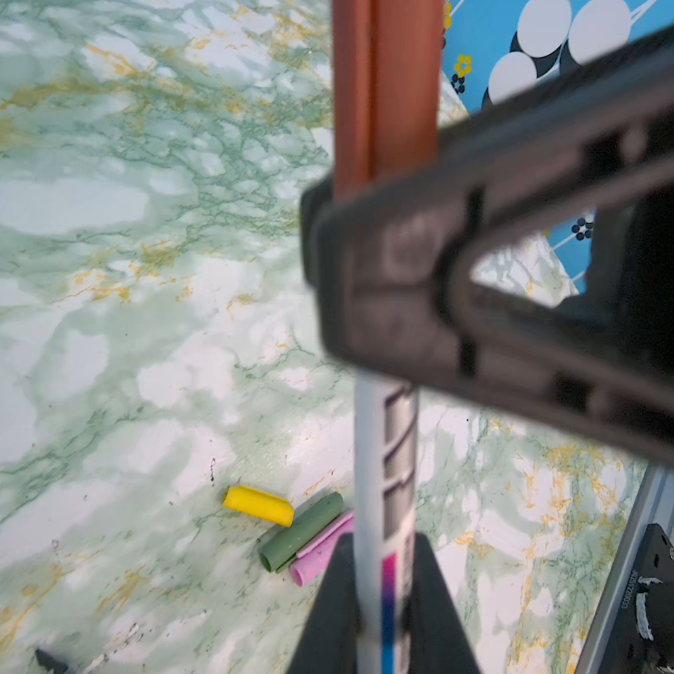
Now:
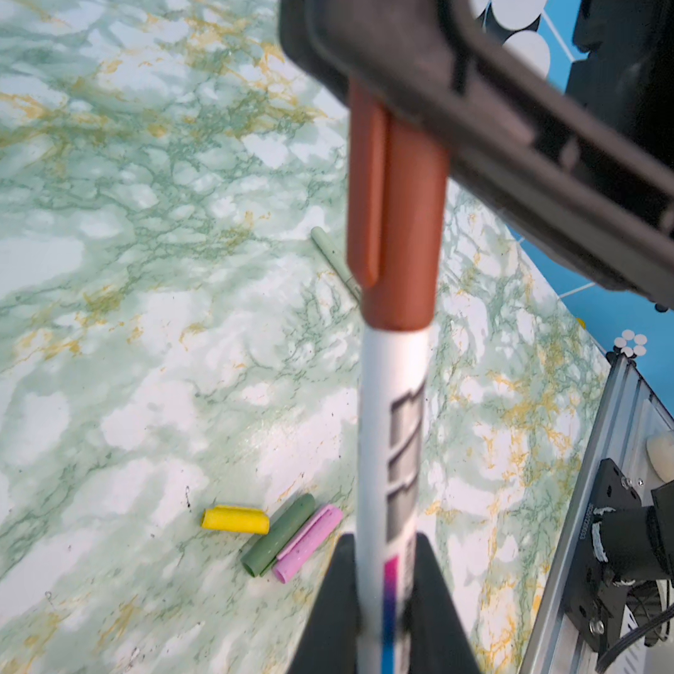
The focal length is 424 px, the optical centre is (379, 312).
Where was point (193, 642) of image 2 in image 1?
[196, 632]
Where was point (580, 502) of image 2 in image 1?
[622, 566]
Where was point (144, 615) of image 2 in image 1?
[149, 588]
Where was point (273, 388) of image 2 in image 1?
[313, 375]
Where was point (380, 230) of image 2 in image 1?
moved
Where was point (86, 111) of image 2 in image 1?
[170, 78]
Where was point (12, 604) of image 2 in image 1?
[17, 545]
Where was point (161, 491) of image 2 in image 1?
[186, 458]
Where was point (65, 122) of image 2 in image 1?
[149, 84]
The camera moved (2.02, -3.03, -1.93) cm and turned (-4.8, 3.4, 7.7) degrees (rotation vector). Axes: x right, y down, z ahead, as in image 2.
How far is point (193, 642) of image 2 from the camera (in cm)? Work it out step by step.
In image 1: (196, 632)
Lens distortion: small, but non-square pixels can throw off triangulation
Estimated depth ≈ 23.8 cm
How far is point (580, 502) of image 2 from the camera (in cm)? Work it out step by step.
In image 1: (622, 566)
Lens distortion: small, but non-square pixels can throw off triangulation
Estimated depth ≈ 47.5 cm
